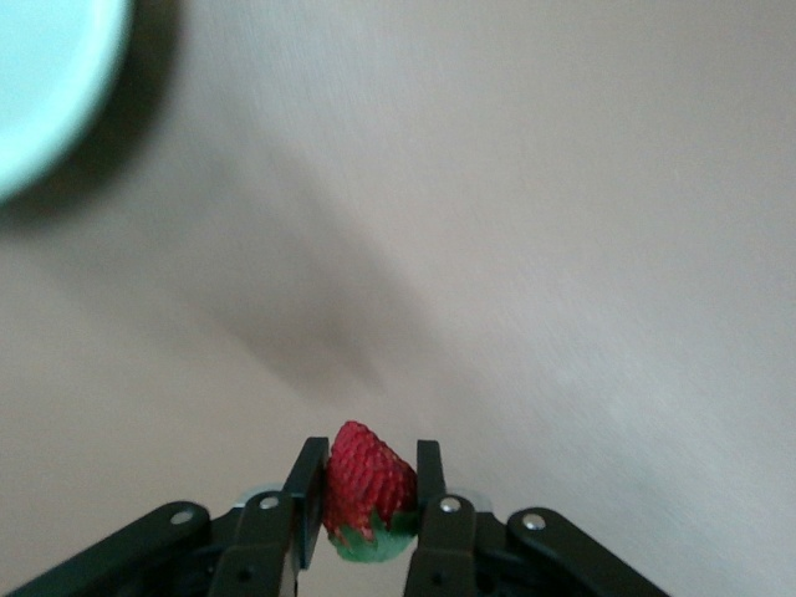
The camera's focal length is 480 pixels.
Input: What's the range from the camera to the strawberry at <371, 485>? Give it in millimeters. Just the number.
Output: 129
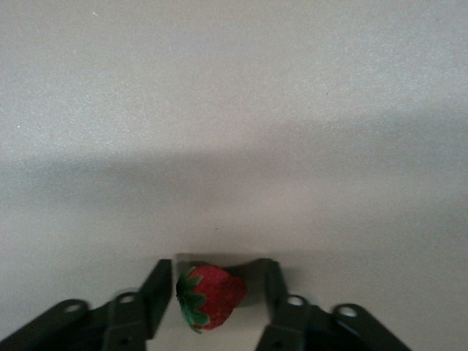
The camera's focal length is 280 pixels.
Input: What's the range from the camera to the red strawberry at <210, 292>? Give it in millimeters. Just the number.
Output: 136
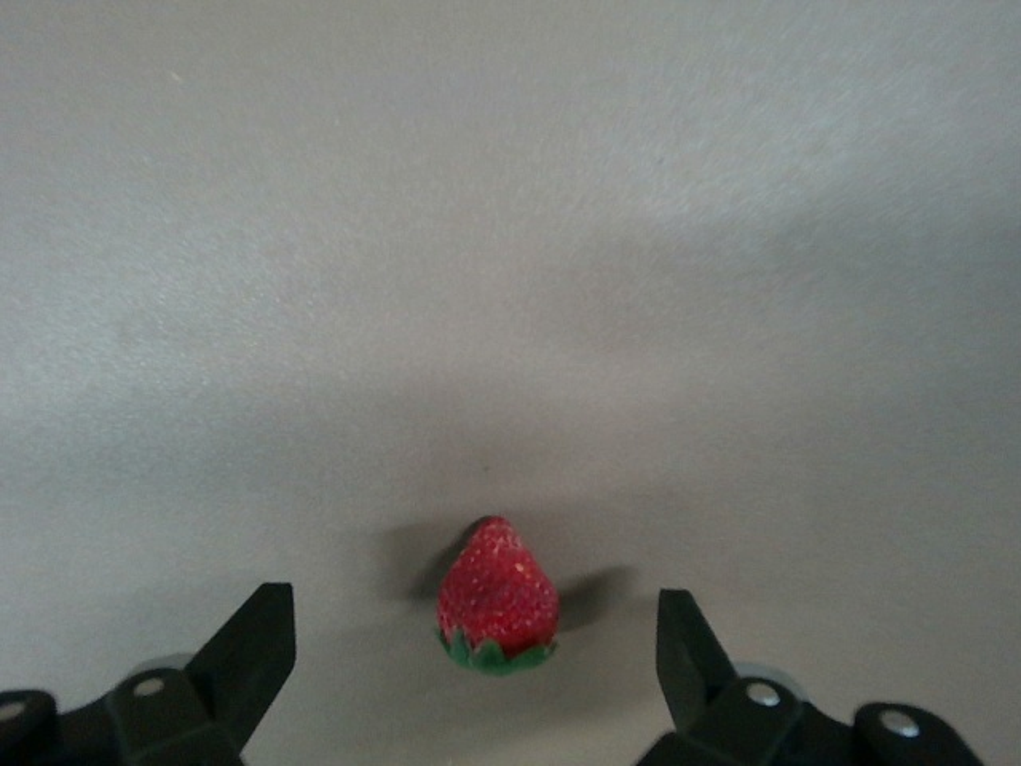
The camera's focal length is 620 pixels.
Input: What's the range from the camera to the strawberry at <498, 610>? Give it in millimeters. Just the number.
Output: 148
